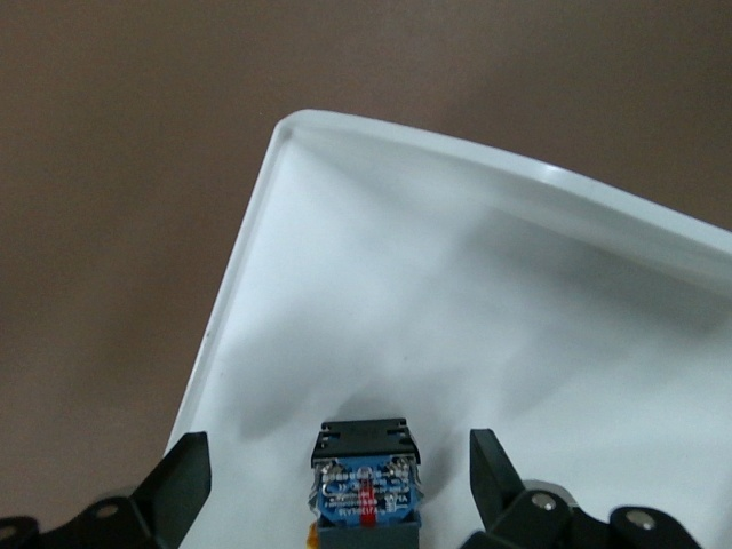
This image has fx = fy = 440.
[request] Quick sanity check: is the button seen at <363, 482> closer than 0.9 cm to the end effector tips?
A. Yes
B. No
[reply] B. No
